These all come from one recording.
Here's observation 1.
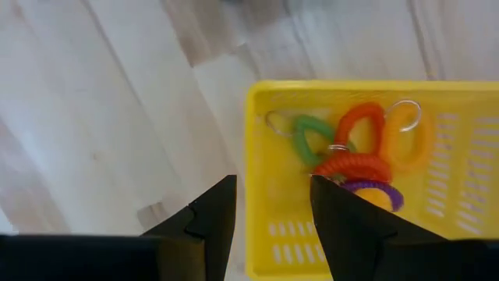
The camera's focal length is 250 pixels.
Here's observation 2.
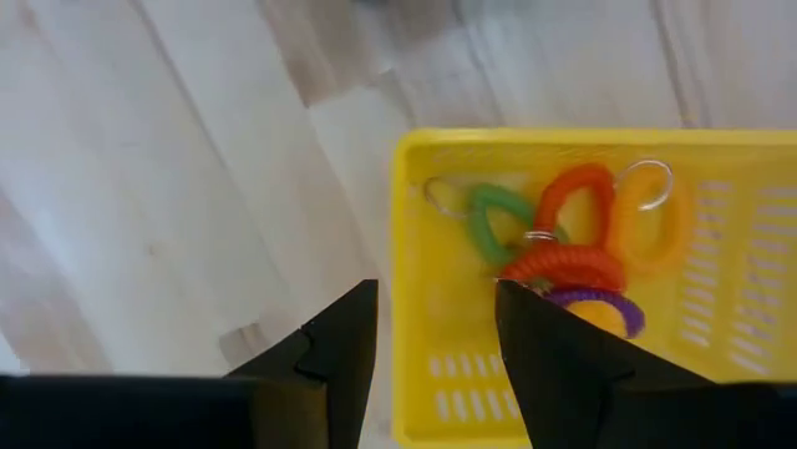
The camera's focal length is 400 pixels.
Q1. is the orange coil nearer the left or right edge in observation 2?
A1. Right.

